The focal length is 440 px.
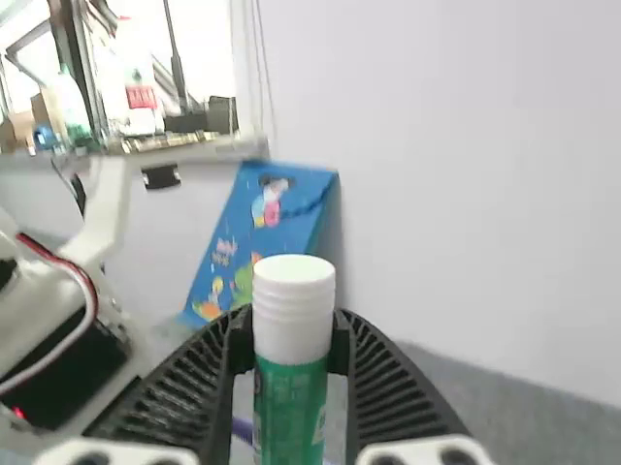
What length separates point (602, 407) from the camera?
0.422 m

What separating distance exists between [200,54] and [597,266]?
84.0cm

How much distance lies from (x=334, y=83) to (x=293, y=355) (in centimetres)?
51.4

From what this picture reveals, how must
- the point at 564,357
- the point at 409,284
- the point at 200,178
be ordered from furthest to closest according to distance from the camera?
the point at 200,178 → the point at 409,284 → the point at 564,357

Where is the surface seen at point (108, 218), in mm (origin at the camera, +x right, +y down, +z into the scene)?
(-71, -5, 147)

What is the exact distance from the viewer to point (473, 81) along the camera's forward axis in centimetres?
45.5

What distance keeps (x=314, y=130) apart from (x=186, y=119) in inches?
12.13

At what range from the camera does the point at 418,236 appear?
528 millimetres

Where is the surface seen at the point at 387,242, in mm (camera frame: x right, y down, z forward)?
(87, 12, 559)

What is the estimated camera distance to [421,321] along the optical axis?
0.549 meters

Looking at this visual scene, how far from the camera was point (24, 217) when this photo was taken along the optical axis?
1.605 metres

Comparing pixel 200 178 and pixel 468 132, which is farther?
pixel 200 178

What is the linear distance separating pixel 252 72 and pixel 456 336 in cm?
48.0

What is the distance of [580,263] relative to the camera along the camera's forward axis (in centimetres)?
41.8

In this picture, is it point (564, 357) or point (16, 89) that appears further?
point (16, 89)

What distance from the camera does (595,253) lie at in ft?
1.339

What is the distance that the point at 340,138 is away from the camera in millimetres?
580
